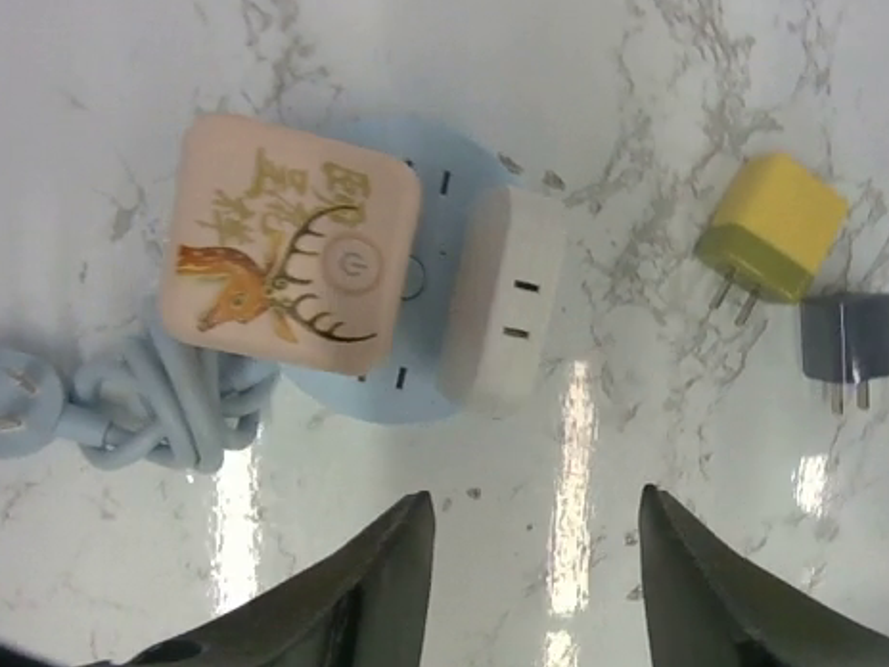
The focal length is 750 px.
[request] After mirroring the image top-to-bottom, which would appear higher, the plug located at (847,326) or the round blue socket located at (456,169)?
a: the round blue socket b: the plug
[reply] b
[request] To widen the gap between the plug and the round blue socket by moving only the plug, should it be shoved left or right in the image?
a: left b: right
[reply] b
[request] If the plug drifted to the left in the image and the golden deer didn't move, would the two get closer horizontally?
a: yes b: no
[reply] a
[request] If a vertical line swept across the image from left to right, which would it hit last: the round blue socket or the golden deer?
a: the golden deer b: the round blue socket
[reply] b
